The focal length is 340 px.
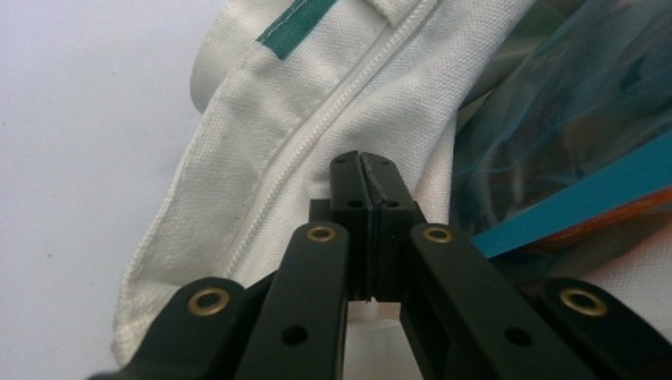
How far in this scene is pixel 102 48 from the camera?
0.178 meters

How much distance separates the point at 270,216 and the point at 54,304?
0.088 meters

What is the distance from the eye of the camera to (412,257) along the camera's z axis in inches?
2.96

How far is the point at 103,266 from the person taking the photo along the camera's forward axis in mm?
134

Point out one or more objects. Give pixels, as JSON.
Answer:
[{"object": "tote bag", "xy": [317, 133]}, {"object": "green tag", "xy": [297, 26]}, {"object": "snack pouch", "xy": [572, 119]}]

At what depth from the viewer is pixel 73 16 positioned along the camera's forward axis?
0.184 m

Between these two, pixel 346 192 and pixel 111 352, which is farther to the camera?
pixel 111 352

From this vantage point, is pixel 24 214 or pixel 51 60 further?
pixel 51 60

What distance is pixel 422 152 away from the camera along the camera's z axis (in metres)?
0.113

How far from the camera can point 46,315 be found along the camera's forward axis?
124 mm

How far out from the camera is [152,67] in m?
0.179

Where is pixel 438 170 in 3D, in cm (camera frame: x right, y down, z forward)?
(3.7, -0.7, 12.2)

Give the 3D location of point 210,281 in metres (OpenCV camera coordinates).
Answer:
(-0.024, 0.018, 0.066)

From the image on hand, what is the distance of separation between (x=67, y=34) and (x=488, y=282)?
22.6 cm

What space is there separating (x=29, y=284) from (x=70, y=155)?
5.6cm

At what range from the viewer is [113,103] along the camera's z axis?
0.166m

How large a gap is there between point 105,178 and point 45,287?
0.048 meters

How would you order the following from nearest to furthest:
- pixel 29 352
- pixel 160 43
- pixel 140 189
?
1. pixel 29 352
2. pixel 140 189
3. pixel 160 43
